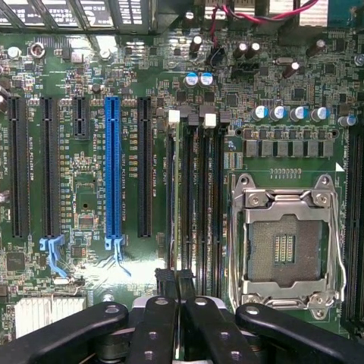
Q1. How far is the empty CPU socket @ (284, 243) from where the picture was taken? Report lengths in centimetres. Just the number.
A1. 20.9

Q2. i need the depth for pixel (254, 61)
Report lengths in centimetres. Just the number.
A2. 20.1

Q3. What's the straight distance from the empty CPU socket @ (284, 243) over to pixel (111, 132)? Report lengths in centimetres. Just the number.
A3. 13.9

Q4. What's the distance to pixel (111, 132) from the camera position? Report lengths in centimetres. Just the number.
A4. 18.9

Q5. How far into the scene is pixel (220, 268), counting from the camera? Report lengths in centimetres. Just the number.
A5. 20.7

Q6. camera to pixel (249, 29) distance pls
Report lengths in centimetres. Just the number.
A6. 20.0

